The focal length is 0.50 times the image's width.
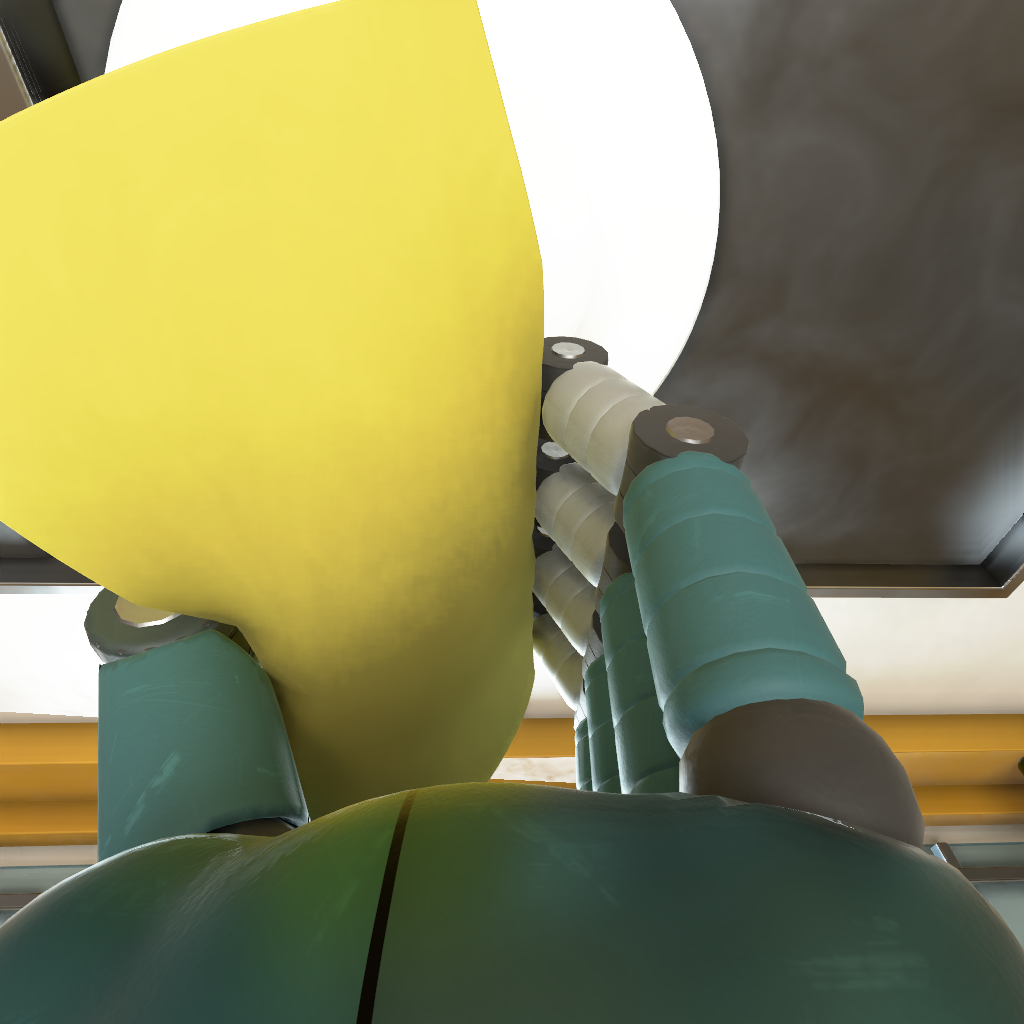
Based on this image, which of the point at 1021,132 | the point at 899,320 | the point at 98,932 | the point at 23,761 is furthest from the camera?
the point at 23,761

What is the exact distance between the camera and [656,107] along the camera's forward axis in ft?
0.685

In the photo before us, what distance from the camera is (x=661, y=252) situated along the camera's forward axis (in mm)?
243

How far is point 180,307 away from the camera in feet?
0.204

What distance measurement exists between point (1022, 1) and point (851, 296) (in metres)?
0.112

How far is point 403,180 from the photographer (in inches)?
2.66

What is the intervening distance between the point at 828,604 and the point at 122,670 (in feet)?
1.623

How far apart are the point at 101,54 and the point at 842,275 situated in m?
0.333

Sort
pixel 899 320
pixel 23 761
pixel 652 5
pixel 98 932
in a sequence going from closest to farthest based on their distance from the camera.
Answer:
pixel 98 932 < pixel 652 5 < pixel 899 320 < pixel 23 761

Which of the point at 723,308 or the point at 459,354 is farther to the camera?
the point at 723,308

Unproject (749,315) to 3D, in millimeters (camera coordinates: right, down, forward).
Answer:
(124, -102, 280)

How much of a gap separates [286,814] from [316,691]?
0.019 metres

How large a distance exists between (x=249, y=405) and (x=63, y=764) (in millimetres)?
625

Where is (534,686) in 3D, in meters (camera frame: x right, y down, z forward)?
(0.022, 0.167, 0.514)

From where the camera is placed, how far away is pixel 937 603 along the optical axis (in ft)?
1.495

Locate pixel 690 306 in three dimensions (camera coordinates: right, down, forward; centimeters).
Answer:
(8.6, -9.9, 25.8)

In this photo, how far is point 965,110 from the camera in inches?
8.92

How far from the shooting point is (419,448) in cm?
7.9

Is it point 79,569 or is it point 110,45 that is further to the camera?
point 110,45

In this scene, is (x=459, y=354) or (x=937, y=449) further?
(x=937, y=449)

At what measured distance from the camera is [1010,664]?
1.706ft

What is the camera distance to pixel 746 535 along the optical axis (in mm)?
63
